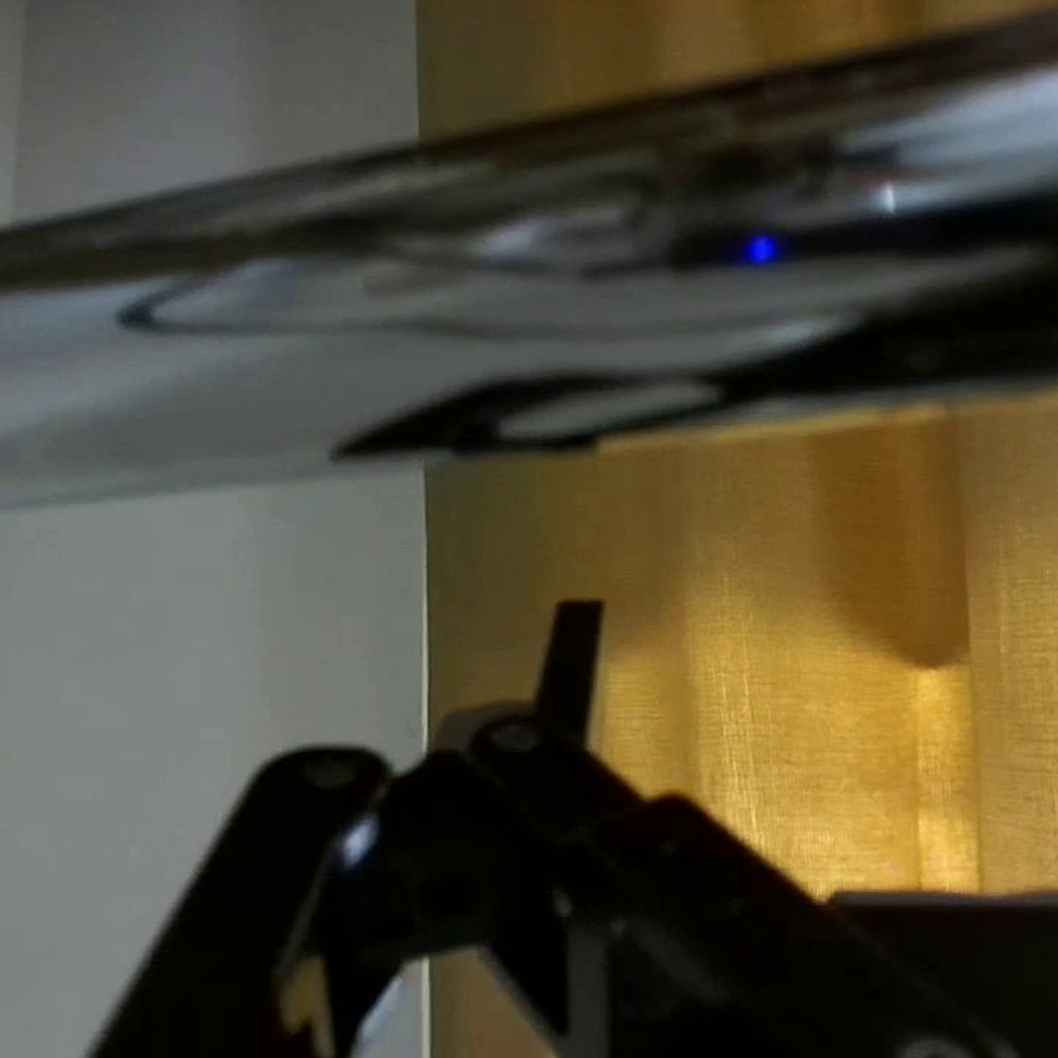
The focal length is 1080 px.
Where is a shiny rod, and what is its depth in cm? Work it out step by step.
Location: (588, 279)
Edge pixels: (629, 107), (663, 426)
Apparent size = √((663 - 629)² + (426 - 107)²) = 321 px
Actual size ≈ 2.3 cm
Depth = focal length · actual size / apparent size = 1080 · 2.3 / 321 = 7.7 cm
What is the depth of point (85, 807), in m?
1.319
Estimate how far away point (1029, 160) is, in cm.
6.8
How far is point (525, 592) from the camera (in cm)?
97.4
